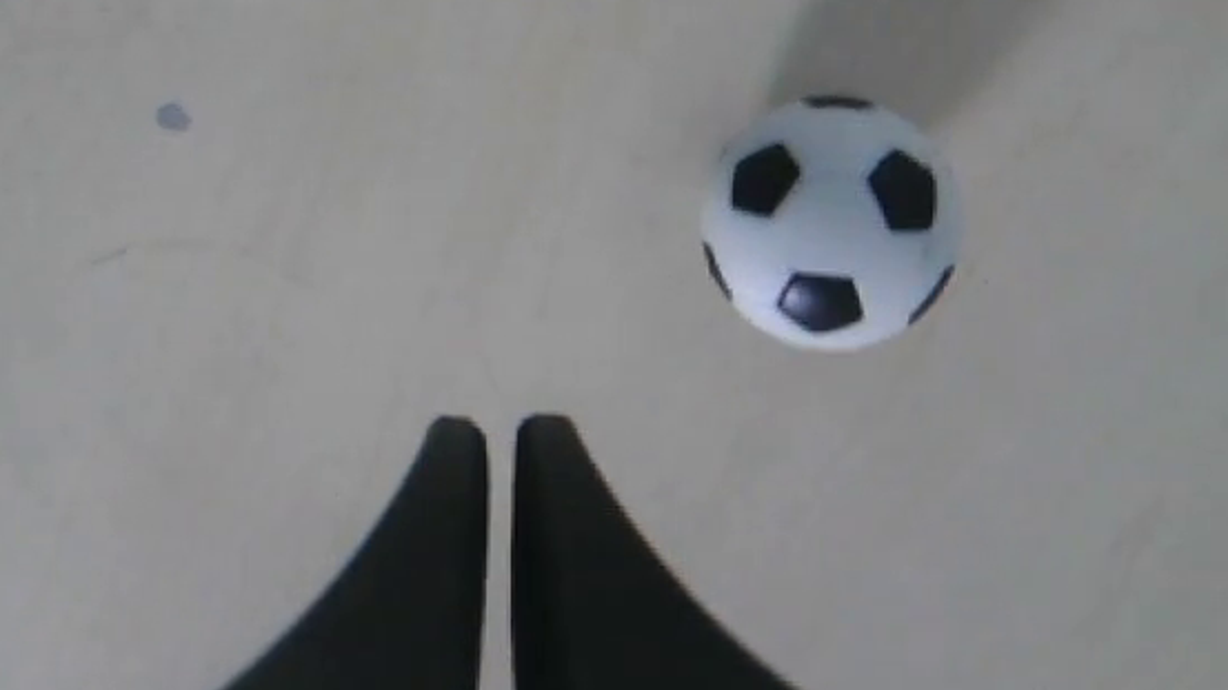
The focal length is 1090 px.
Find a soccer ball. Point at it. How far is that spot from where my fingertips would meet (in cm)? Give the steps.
Where the fingertips would meet: at (508, 496), depth ≈ 12.0 cm
Soccer ball: at (831, 227), depth ≈ 14.2 cm
Forward = object depth - fingertip depth = 14.2 - 12.0 = 2.2 cm
Right of the fingertips ≈ 4.2 cm
Down from the fingertips ≈ -2.9 cm
Straight-line distance = √(forward² + right² + down²) = √(2.2² + 4.2² + (-2.9)²) = 5.6 cm
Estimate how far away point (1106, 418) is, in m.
0.191
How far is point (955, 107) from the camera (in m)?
0.172
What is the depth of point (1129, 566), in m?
0.200
